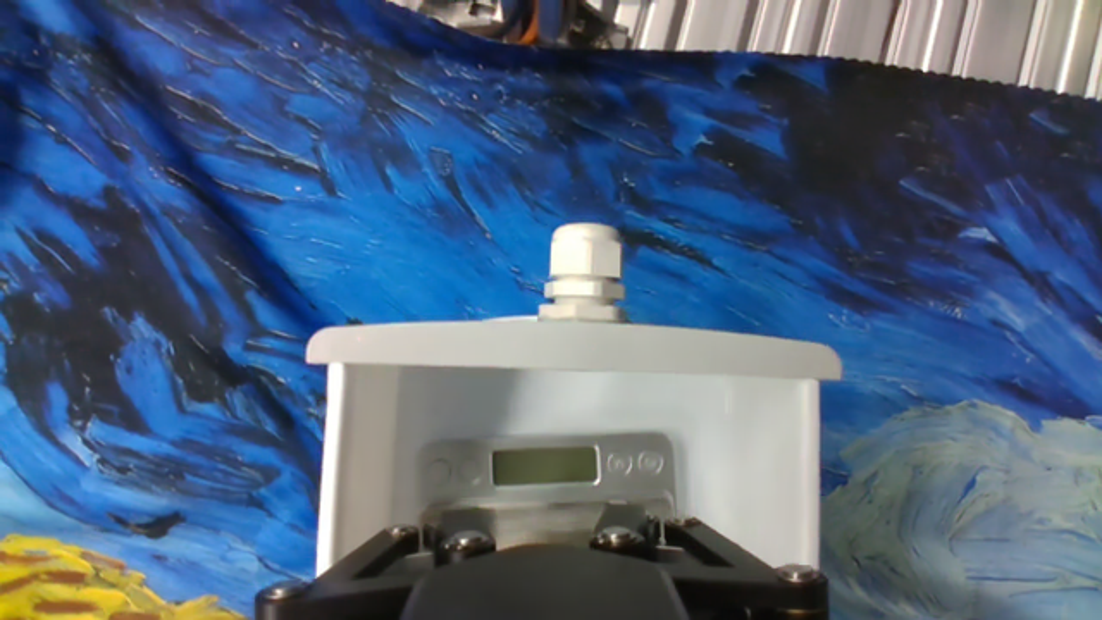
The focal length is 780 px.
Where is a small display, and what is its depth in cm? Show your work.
Position in the image: (538, 465)
Endpoints: (492, 468), (596, 464)
Span in the image = sqrt((596 - 492)**2 + (468 - 464)**2) = 104 px
Real span ~ 4.1 cm
Distance = focal length * real span / span in the image = 780 * 4.1 / 104 = 30.7 cm
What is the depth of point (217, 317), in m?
0.415
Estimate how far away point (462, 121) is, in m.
0.435
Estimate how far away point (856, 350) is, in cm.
43.5
